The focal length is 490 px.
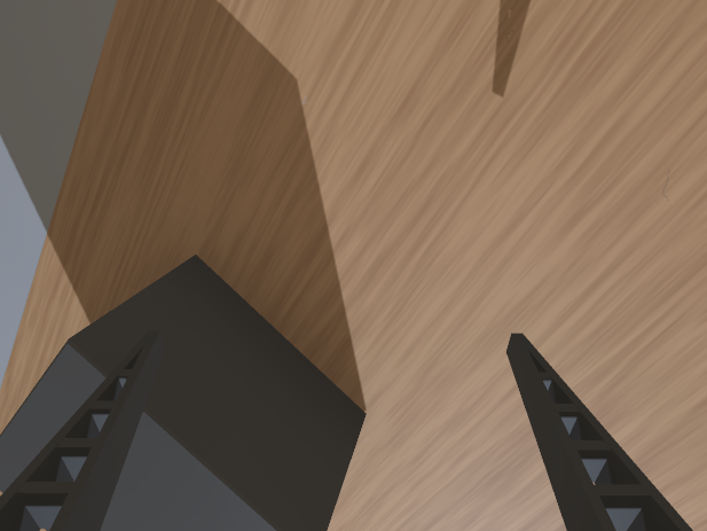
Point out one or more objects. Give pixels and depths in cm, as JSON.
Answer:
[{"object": "box", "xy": [202, 436], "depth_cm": 15.7}]

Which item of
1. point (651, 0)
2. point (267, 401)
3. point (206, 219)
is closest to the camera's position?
point (651, 0)

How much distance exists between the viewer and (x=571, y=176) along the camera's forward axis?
0.166 metres

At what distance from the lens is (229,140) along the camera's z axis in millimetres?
190

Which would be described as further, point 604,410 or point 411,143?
point 604,410

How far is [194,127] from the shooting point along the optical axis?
0.192 meters

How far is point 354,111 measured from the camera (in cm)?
17.5

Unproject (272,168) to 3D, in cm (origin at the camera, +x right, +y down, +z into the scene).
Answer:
(-3.2, -3.8, 19.0)

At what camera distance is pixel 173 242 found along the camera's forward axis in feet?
0.702

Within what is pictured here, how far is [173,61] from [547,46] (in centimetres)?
13.2

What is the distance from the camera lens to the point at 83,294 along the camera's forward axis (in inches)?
9.37

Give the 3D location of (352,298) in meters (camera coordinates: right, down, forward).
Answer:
(-0.001, 0.014, 0.203)

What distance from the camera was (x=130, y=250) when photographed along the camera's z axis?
221 mm

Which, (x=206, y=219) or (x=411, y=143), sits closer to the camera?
(x=411, y=143)

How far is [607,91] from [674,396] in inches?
4.49

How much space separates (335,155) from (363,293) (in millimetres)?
56

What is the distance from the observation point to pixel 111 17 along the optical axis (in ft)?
0.601

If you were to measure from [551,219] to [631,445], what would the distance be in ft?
0.324
